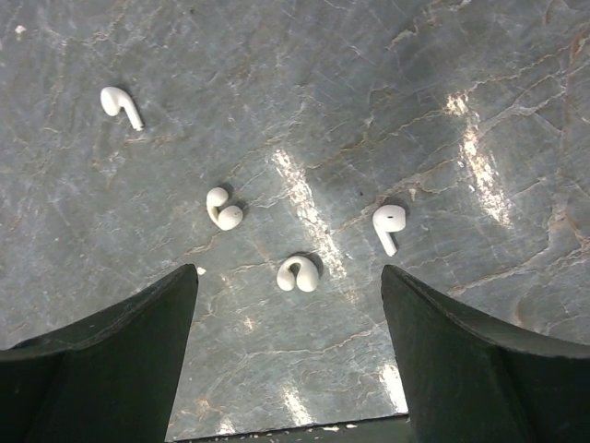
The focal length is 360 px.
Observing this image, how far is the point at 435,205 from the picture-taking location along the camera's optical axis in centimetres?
19.9

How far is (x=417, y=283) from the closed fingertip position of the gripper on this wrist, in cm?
5.3

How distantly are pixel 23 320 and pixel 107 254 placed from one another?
6.00 inches

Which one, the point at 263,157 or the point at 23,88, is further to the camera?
the point at 23,88

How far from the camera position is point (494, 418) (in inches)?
2.66

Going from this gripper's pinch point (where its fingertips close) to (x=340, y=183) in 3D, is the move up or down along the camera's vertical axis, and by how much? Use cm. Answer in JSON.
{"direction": "up", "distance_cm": 4.3}

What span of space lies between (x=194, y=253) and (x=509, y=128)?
0.209m

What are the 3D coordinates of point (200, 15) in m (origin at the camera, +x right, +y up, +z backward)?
(-0.052, 0.117, -0.202)

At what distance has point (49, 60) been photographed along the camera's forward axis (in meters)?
0.242

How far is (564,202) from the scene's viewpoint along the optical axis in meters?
0.180

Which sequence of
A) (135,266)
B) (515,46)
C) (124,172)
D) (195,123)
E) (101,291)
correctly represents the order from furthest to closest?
(101,291), (135,266), (124,172), (195,123), (515,46)

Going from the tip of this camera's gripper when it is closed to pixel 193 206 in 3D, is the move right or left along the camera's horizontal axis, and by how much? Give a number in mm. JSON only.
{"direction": "left", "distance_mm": 67}

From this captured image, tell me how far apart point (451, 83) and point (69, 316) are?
1.171 feet

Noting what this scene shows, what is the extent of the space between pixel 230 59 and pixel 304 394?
0.240m

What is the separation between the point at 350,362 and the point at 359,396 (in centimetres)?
3.0

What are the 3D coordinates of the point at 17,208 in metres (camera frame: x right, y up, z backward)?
(-0.232, 0.012, -0.300)

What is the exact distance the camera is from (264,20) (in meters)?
0.193

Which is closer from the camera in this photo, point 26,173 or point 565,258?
point 565,258

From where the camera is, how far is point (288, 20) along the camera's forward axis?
0.190 meters

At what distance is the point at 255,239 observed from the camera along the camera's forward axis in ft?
0.791

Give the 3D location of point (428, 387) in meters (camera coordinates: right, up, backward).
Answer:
(0.037, -0.045, -0.098)

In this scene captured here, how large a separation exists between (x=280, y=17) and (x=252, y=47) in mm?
22

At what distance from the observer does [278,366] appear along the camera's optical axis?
27.3 centimetres

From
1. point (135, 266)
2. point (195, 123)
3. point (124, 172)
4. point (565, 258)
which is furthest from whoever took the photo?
point (135, 266)

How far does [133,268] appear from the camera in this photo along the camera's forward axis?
0.284m

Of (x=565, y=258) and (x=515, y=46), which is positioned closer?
(x=515, y=46)

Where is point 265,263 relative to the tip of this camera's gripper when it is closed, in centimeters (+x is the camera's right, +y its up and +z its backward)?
(-1.7, -0.7, -9.7)
